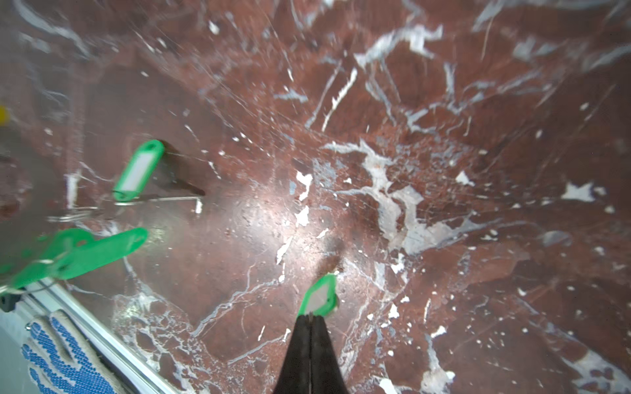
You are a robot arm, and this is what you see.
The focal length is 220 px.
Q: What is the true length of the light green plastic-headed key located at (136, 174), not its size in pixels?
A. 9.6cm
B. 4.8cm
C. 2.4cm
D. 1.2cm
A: B.
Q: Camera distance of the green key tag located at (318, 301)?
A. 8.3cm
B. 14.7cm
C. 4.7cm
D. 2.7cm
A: B.
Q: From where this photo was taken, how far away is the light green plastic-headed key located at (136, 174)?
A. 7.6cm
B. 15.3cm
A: B.
